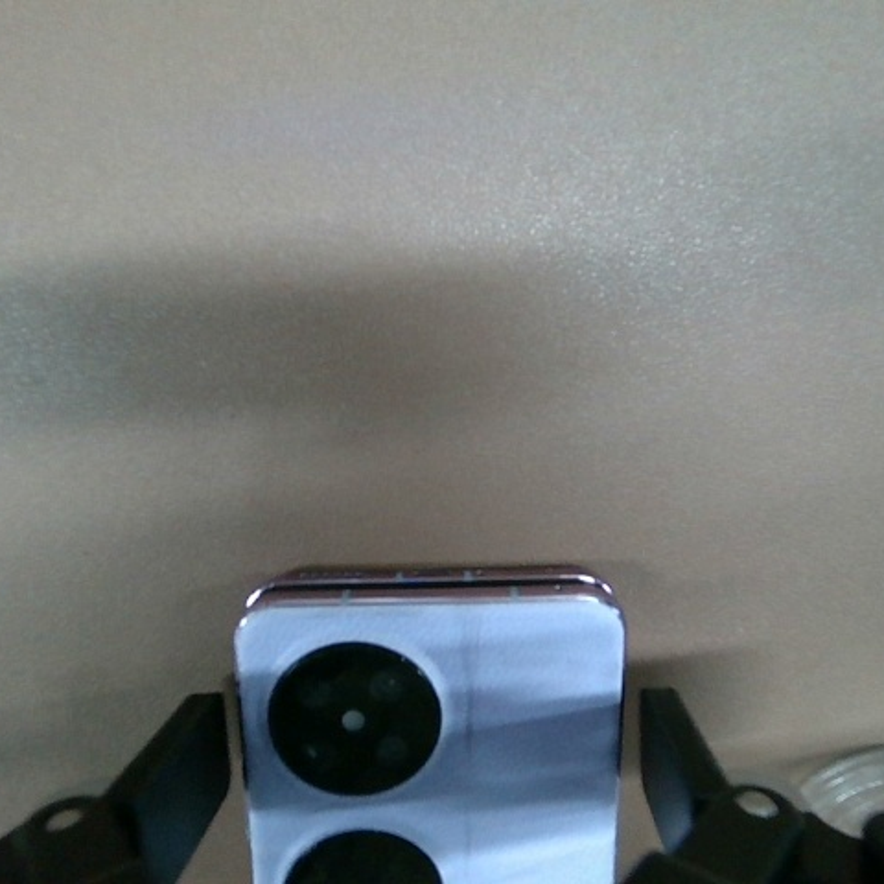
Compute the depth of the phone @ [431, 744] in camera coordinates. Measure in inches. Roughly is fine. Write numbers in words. five inches
